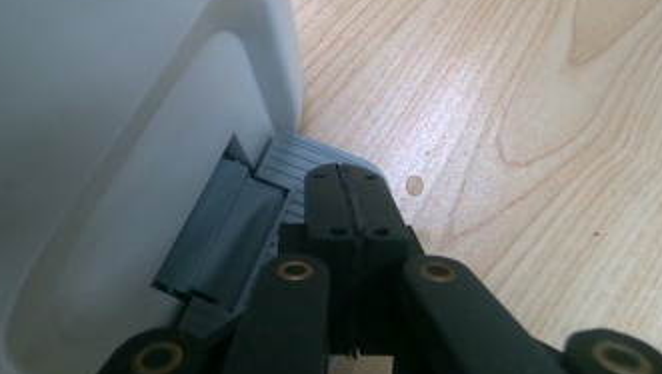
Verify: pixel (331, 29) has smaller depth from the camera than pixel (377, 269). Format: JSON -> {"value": false}
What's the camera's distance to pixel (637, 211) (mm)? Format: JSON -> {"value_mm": 123}
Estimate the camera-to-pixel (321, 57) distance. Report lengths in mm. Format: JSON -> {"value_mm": 151}
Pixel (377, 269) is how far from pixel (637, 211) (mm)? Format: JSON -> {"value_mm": 87}
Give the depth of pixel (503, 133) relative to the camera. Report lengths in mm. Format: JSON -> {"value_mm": 135}
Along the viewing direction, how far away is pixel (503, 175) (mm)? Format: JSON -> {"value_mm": 129}
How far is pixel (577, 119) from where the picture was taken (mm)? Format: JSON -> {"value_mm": 135}
